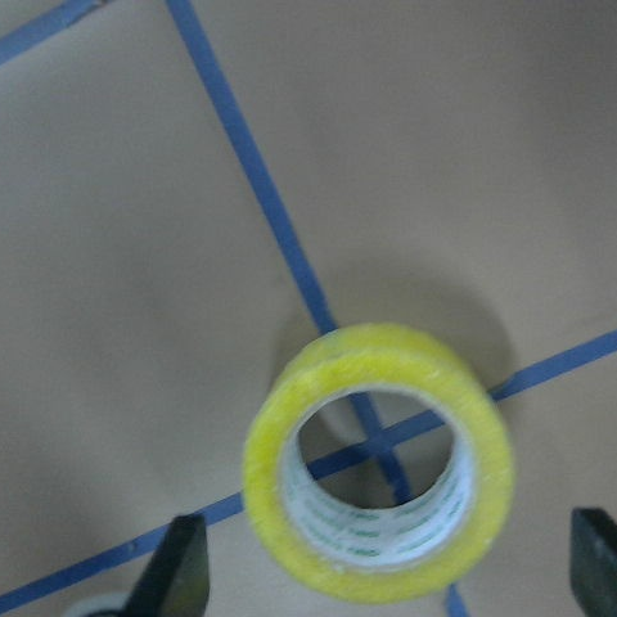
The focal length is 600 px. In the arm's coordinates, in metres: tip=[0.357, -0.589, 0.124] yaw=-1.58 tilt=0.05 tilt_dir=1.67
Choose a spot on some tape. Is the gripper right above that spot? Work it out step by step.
Tape: pixel (379, 555)
Going straight down, the gripper lands at: (380, 404)
Error right in the picture ≈ -0.002 m
Error up in the picture ≈ -0.057 m
Picture right, in the arm's axes = (cos(yaw), sin(yaw)) = (cos(-1.58), sin(-1.58)) = (-0.009, -1.000)
Picture up, in the arm's axes = (-sin(yaw), cos(yaw)) = (1.000, -0.009)
Move = error right · picture right + error up · picture up = -0.002 · (-0.009, -1.000) + (-0.057) · (1.000, -0.009) = (-0.057, 0.003) m
Target = tip + move = (0.357, -0.589) + (-0.057, 0.003) = (0.300, -0.586) m
Distance to move = √((-0.057)² + 0.003²) = 0.057 m
Lined up (within 0.02 m)? 0.057 ≥ 0.02, so no
